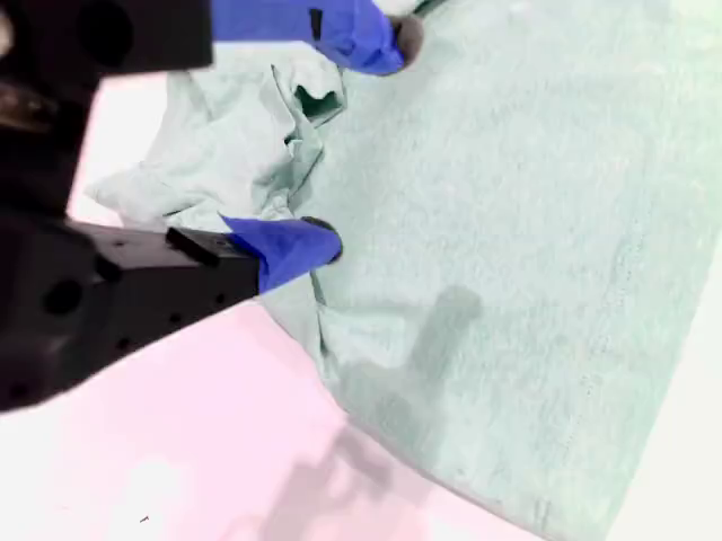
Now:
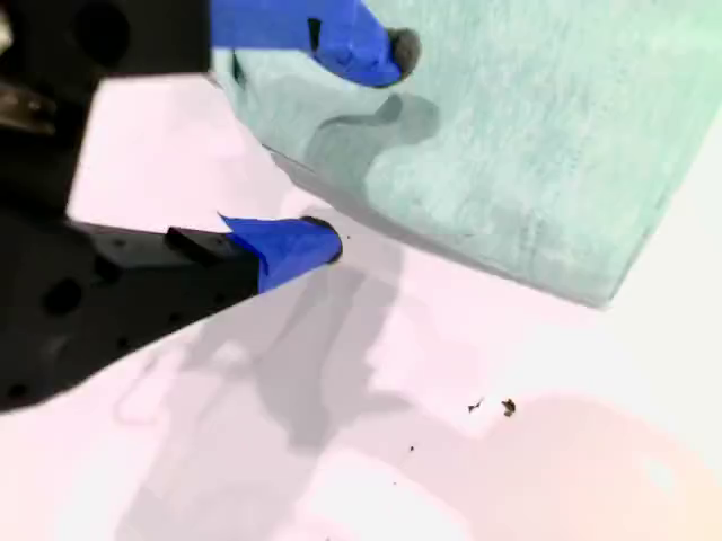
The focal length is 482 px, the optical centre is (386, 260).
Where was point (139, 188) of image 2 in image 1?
[243, 330]
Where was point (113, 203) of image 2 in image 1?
[220, 343]
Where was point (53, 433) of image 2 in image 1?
out of view
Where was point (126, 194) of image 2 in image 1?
[232, 335]
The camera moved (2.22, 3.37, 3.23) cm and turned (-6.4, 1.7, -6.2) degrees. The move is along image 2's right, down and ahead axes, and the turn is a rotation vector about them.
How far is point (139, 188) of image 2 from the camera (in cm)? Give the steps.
Match in image 1: (243, 330)
Lens distortion: small
Without the rotation = (243, 330) rotated by (6.4, -1.7, 6.2) degrees = (225, 260)
Parallax in x = 225 - 139 = 86 px
Pixels from centre = 225 - 386 = -161 px
Depth = (focal length · move right - pixels from centre · move ahead) / parallax = (482 · 2.22 - (-161) · 3.23) / 86 = (1070.04 - (-520.03)) / 86 = 1590.07 / 86 = 18.5 cm
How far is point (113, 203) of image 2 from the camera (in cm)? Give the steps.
Match in image 1: (220, 343)
Lens distortion: too large to triangulate
Depth by eye ≈ 19.9 cm
